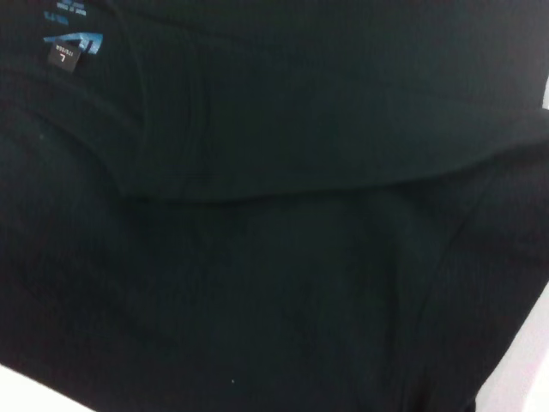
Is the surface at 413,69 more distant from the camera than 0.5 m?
No.
